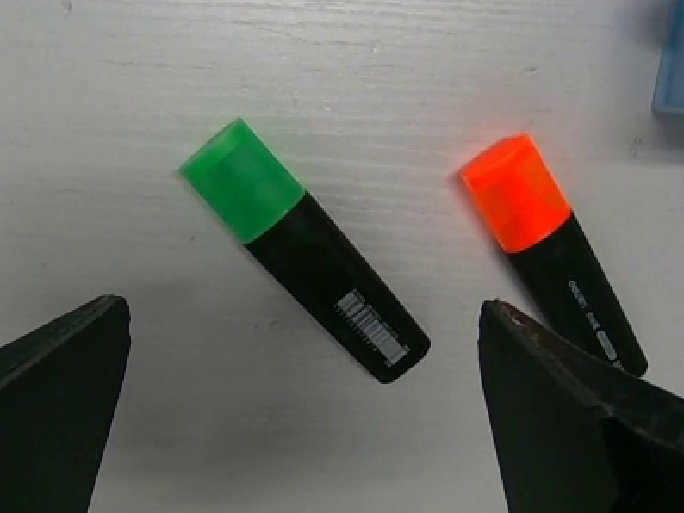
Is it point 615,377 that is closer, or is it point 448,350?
point 615,377

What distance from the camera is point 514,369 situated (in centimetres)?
12.1

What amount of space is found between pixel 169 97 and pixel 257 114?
0.029 metres

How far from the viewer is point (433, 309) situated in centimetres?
24.8

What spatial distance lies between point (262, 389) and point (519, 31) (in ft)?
0.504

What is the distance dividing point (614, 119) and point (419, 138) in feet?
0.230

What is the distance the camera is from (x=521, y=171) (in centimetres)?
22.2

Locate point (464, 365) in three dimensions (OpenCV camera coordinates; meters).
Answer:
(0.046, 0.041, 0.256)

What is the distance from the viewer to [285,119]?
8.74 inches

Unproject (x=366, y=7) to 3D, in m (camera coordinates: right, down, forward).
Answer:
(0.008, -0.080, 0.216)

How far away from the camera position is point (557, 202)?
228 mm

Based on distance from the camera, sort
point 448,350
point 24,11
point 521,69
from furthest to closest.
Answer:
1. point 448,350
2. point 521,69
3. point 24,11

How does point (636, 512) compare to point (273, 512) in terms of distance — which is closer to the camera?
point (636, 512)

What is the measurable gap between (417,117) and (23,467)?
6.57 inches

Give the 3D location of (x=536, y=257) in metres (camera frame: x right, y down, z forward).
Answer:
(0.066, 0.000, 0.231)

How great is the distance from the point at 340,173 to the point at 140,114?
0.068m

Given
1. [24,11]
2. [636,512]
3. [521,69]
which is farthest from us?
[521,69]

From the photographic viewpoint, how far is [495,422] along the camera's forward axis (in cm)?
13.5

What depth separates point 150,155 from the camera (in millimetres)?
219

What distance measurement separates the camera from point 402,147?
23.0 cm

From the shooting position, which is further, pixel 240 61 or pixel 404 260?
pixel 404 260

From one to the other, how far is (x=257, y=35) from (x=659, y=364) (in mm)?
196

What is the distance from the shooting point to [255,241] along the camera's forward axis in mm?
218
